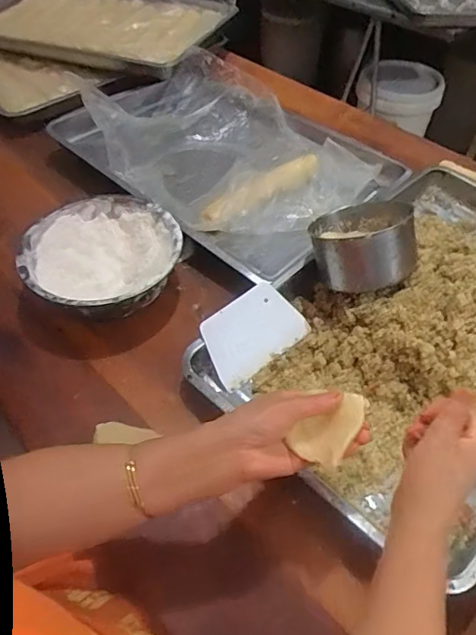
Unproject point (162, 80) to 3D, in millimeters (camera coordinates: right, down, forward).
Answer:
(-164, -515, 1082)

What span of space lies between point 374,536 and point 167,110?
0.92 m

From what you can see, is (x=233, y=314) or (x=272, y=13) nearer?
(x=233, y=314)

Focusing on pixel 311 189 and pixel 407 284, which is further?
pixel 311 189

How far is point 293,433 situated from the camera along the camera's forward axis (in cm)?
46.0

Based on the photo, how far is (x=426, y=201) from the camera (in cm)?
87.5

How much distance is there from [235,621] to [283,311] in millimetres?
375

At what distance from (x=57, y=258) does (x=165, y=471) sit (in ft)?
1.43

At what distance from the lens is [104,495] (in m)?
0.43

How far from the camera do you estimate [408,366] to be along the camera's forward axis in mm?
597

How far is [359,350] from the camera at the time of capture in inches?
25.16

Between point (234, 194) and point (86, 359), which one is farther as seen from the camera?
point (234, 194)

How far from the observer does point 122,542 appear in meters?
0.52

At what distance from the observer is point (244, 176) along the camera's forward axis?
2.824ft

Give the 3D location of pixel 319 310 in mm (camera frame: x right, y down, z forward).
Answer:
(120, -11, 731)

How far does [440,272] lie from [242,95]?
1.921ft

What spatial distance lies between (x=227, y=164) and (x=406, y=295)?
0.48 meters

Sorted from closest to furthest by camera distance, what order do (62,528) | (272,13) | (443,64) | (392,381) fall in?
(62,528) < (392,381) < (443,64) < (272,13)

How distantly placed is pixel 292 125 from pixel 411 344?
1.909 ft

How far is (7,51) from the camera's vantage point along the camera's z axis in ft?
3.58

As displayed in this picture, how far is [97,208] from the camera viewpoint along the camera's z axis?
30.37 inches

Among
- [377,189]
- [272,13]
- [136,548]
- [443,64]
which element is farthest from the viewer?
[272,13]

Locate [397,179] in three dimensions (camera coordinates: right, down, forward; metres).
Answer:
(0.283, -0.244, 0.882)
